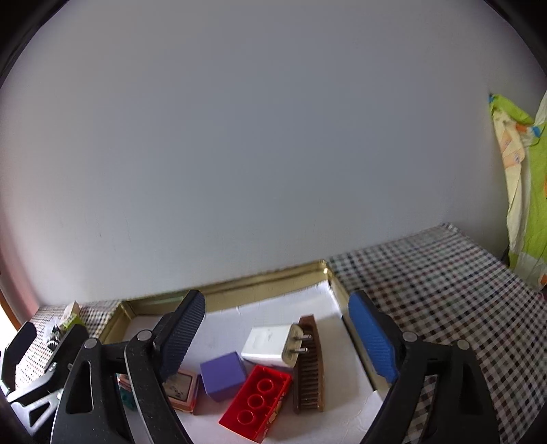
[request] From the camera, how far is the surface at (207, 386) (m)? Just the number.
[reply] 0.137
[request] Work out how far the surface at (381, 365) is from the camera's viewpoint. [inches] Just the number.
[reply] 2.4
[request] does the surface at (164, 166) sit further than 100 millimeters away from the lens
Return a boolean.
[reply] true
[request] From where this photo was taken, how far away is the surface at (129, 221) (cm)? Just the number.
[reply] 27.1
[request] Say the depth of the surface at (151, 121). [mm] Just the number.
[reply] 217
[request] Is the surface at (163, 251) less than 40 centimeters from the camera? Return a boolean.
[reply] true
